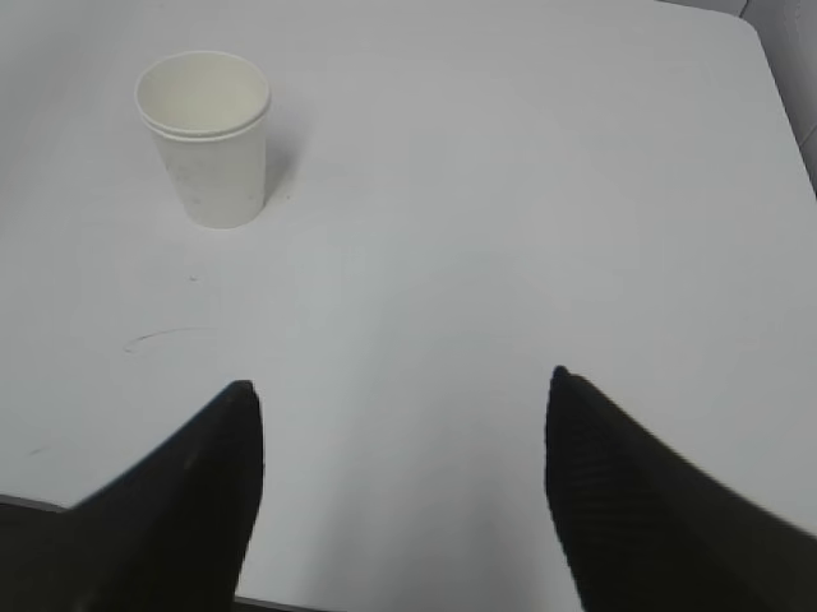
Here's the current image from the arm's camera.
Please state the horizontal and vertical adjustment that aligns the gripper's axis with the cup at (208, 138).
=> 10.1 cm to the left; 0.4 cm up.
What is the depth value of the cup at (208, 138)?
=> 33.9 cm.
